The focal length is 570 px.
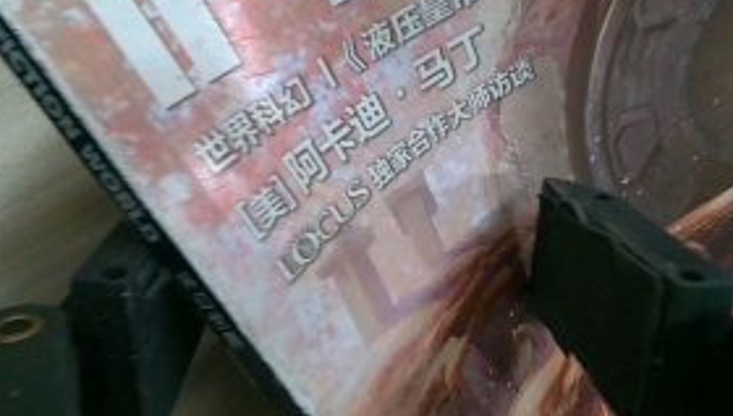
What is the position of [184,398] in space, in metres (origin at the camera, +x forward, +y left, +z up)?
(0.114, 0.037, -0.039)

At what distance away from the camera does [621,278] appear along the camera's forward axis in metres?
0.074

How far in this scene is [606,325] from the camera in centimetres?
7.8

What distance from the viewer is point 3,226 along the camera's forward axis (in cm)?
11.0

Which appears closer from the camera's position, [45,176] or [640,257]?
[640,257]

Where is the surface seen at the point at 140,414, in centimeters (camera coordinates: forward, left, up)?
(7.1, 2.9, -2.6)

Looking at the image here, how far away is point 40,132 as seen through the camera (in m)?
0.121

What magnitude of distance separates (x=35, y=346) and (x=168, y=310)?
0.73 inches

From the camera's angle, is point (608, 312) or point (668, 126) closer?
point (608, 312)

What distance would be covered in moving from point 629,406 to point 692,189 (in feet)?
0.183

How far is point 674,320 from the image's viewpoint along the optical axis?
2.66 inches

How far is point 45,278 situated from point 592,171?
0.106 metres

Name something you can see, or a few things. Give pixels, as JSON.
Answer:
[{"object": "magazine", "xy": [362, 74]}]

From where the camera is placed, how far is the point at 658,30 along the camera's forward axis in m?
0.098

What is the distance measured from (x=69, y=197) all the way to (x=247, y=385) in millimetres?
56

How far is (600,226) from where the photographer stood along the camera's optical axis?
0.262ft

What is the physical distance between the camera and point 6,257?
0.353ft
